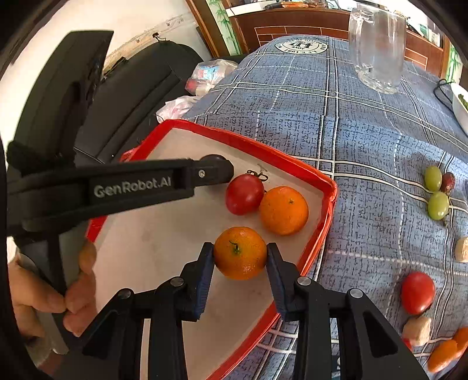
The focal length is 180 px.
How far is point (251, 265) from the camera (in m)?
0.102
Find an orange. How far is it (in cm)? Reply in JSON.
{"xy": [239, 248], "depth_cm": 10.3}
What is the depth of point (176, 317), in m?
0.057
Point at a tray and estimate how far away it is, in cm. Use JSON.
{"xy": [145, 245], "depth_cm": 16.1}
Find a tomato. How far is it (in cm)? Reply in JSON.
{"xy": [246, 190], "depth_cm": 13.2}
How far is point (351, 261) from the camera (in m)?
0.112
